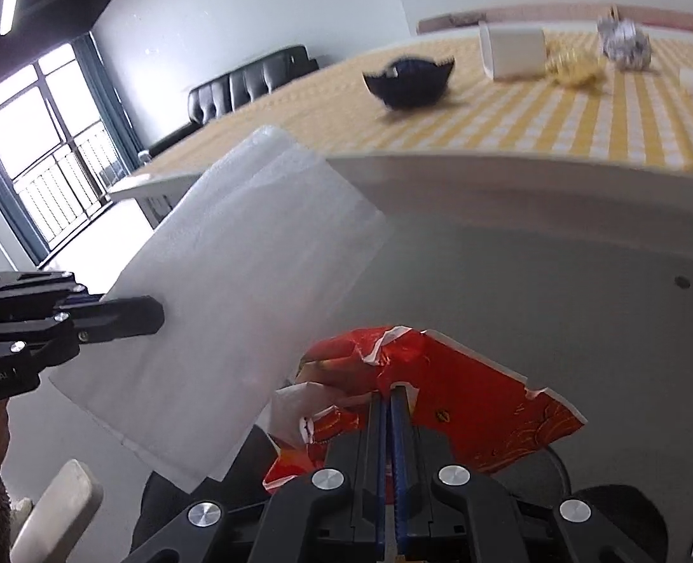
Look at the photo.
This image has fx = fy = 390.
<question>Measure the straight-line distance from pixel [81, 134] to pixel [643, 51]. Give it in centimeters.</question>
<answer>584.3 cm</answer>
<question>Which has the larger distance to the camera, pixel [643, 51] or pixel [177, 241]?</question>
<answer>Pixel [643, 51]</answer>
<question>how far pixel [177, 241] from pixel [100, 168]
Give it in centimeters.</question>
<answer>571.4 cm</answer>
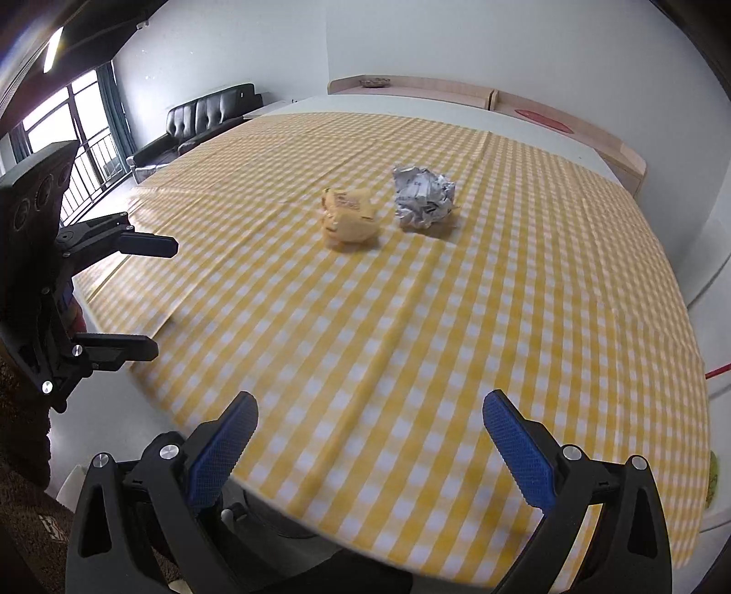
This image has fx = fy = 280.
<question>Measure the straight-line distance from pixel [180, 377] to pixel [209, 179]. Give it in centimeters.</question>
<answer>42.7 cm</answer>
<question>Which has the larger distance to the camera, pixel [542, 376] or pixel [420, 538]?</question>
<answer>Pixel [542, 376]</answer>
<question>how far pixel [420, 538] from pixel [397, 291]
Give it in centimeters.</question>
<answer>20.3 cm</answer>
